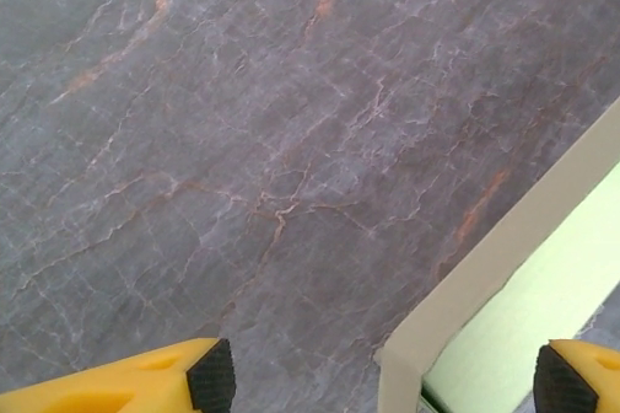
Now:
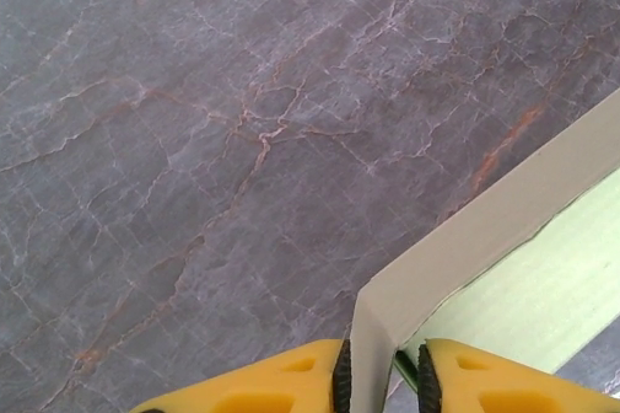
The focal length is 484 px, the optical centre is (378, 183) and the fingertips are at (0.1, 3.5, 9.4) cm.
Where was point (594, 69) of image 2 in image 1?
[548, 134]
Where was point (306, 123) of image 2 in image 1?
[314, 199]
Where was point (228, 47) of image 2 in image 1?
[244, 141]
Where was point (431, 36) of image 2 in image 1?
[411, 119]
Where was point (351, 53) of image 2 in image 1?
[347, 138]
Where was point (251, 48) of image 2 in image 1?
[263, 141]
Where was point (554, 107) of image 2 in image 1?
[518, 168]
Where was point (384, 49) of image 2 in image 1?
[374, 133]
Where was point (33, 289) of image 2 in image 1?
[89, 362]
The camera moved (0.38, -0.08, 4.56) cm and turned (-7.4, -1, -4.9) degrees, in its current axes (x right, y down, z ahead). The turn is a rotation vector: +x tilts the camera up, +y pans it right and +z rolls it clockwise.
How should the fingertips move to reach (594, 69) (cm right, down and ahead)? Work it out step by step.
Same point in image 1: (548, 134)
Lens distortion: small
Corrected for the turn = (548, 134) rotated by (7.4, 1, 4.9) degrees = (567, 85)
Parallax in x = 567 - 594 = -27 px
Pixels from centre = 567 - 378 = 189 px
Depth = (focal length · move right - pixels from centre · move ahead) / parallax = (484 · 0.38 - 189 · 4.56) / (-27) = (183.92 - 861.84) / (-27) = -677.92 / (-27) = 25.1 cm
Right of the camera = (x - centre x) · depth / focal length = (594 - 378) · 25.1 / 484 = 11.2 cm
Down from the camera = (y - centre y) · depth / focal length = (69 - 183) · 25.1 / 484 = -5.9 cm
From the fingertips = (right, down, depth) - fingertips = (11.2, -5.9, 25.1) - (0.1, 3.5, 9.4) = (11.1, -9.4, 15.7) cm
Would closing now pinch that exact spot? no
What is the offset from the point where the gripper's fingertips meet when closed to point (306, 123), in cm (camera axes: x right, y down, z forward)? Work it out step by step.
Same point in image 1: (314, 199)
Lens distortion: small
Corrected for the turn = (314, 199) rotated by (7.4, 1, 4.9) degrees = (324, 131)
Parallax in x = 324 - 306 = 18 px
Pixels from centre = 324 - 378 = -54 px
Depth = (focal length · move right - pixels from centre · move ahead) / parallax = (484 · 0.38 - (-54) · 4.56) / 18 = (183.92 - (-246.24)) / 18 = 430.16 / 18 = 23.9 cm
Right of the camera = (x - centre x) · depth / focal length = (306 - 378) · 23.9 / 484 = -3.6 cm
Down from the camera = (y - centre y) · depth / focal length = (123 - 183) · 23.9 / 484 = -3.0 cm
From the fingertips = (right, down, depth) - fingertips = (-3.6, -3.0, 23.9) - (0.1, 3.5, 9.4) = (-3.7, -6.5, 14.5) cm
Would closing now pinch that exact spot? no
